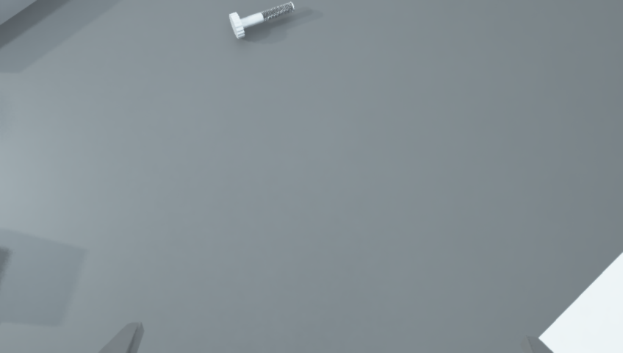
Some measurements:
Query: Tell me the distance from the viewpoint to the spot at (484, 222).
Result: The spot at (484, 222) has a depth from the camera of 36.6 centimetres.
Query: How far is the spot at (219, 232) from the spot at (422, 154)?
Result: A string stretched from the spot at (219, 232) to the spot at (422, 154) would measure 17.4 centimetres.
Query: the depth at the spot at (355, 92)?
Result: The photo places the spot at (355, 92) at a depth of 36.5 centimetres.
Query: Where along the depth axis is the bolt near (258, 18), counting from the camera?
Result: In this image, the depth of the bolt near (258, 18) is roughly 34.9 centimetres.
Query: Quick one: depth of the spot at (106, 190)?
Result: The camera is separated from the spot at (106, 190) by 33.1 centimetres.
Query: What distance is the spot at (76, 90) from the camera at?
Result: In this image, the depth of the spot at (76, 90) is roughly 33.7 centimetres.
